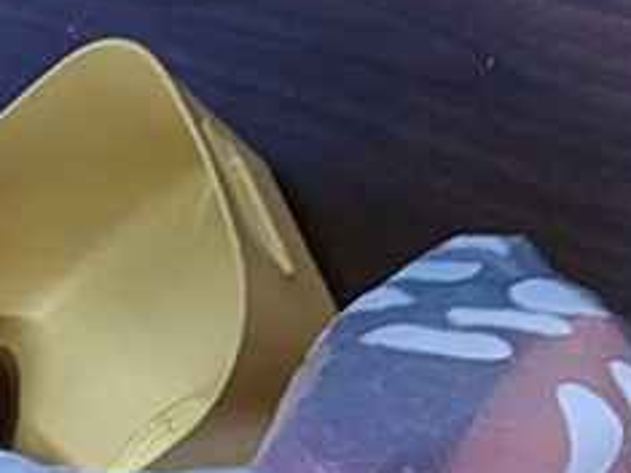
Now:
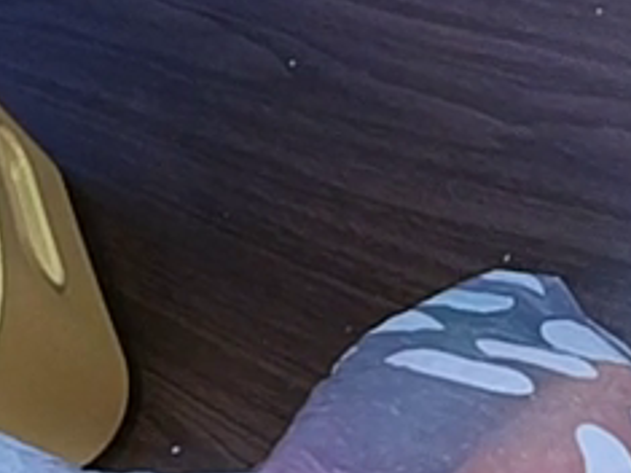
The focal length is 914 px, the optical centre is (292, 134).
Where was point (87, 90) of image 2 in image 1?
[285, 93]
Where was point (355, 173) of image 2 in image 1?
[559, 174]
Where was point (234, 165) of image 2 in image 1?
[439, 167]
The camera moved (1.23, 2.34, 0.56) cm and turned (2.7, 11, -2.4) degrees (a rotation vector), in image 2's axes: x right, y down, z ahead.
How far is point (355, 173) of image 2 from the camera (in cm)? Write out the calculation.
In image 1: (559, 174)
Lens distortion: too large to triangulate
Depth ≈ 40.4 cm
